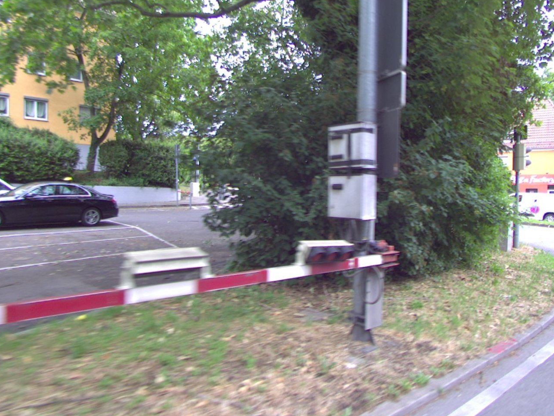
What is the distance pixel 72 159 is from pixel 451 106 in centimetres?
2008

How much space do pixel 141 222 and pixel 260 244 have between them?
10735 millimetres

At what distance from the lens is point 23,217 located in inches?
517

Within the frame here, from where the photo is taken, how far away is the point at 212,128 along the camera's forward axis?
273 inches

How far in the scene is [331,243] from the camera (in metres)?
3.35

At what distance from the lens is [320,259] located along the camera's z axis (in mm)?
6061

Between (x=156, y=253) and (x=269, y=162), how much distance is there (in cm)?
405

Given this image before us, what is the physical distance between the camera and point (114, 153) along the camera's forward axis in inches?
973

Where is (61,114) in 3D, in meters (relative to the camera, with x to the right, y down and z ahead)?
(-13.86, -5.80, 27.57)

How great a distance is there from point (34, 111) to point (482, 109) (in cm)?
2694

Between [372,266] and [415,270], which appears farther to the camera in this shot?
[372,266]

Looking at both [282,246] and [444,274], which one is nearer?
[282,246]

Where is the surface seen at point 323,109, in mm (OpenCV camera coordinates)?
(663, -1338, 6088)

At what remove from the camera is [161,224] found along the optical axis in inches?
640

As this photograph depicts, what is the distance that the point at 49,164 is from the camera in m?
22.0

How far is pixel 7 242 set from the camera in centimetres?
1050

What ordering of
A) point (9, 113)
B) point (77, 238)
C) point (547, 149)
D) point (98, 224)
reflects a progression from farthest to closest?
point (547, 149) → point (9, 113) → point (98, 224) → point (77, 238)

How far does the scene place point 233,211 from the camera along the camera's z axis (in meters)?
6.25

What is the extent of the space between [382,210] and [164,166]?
22.6 meters

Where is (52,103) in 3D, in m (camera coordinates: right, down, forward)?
(-14.27, -6.34, 27.19)

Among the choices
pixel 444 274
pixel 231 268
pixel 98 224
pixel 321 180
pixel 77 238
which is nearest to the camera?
pixel 321 180

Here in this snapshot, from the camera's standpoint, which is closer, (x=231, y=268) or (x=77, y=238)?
(x=231, y=268)

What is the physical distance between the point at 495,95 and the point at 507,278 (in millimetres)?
6005
